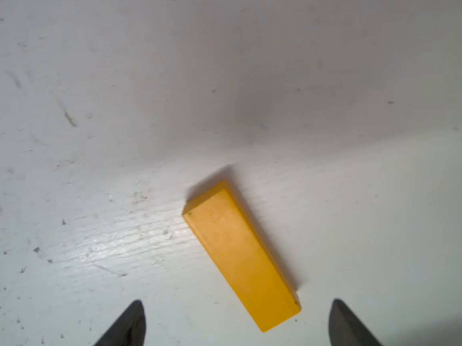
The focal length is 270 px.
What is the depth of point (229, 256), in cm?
15.6
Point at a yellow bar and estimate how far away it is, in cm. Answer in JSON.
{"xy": [217, 219], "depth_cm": 15.0}
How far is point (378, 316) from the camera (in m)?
0.190
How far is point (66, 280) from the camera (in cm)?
17.0
